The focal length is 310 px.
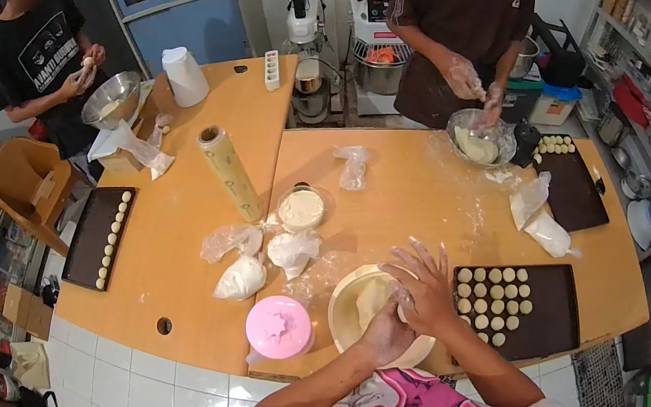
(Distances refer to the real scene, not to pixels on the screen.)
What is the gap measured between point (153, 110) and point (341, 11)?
4.613 ft

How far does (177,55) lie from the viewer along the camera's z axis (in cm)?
94.0

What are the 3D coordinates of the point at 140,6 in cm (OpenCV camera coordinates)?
(-118.2, -120.6, 137.7)

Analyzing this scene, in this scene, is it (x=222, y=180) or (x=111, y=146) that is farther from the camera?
(x=111, y=146)

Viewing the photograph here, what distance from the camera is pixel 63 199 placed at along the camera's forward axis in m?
1.448

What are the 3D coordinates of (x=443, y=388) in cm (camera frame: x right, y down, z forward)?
(15.6, 25.3, 34.0)

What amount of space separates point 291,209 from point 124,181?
654 mm

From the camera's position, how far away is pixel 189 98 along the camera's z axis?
1011 millimetres

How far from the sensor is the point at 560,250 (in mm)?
636

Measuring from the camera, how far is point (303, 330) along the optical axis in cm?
51.6

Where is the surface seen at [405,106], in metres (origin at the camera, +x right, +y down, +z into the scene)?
(0.257, -0.311, 0.937)

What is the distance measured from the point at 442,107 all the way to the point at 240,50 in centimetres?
138.3

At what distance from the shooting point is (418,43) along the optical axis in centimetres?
74.4

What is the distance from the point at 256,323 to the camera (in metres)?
0.513

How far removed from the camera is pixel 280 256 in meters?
0.671

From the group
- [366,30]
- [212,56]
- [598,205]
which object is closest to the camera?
[598,205]

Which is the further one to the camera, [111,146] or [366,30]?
[366,30]

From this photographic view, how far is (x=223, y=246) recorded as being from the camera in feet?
2.459

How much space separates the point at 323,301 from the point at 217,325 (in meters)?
0.259

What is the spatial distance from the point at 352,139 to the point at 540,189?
0.555 meters

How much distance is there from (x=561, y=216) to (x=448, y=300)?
1.879 ft

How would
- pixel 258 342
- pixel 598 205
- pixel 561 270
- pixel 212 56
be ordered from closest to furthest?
pixel 258 342, pixel 561 270, pixel 598 205, pixel 212 56

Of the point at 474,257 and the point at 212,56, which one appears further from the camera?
the point at 212,56
